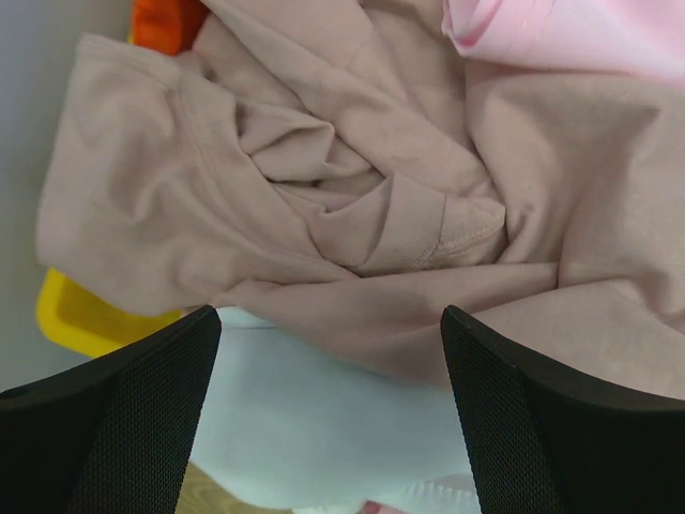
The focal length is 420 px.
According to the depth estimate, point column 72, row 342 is 22.0 centimeters from the camera.
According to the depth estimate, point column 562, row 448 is 6.7 centimeters from the camera.
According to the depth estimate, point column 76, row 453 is 7.2 centimeters from the camera.
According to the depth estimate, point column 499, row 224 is 16.9 centimeters from the camera.
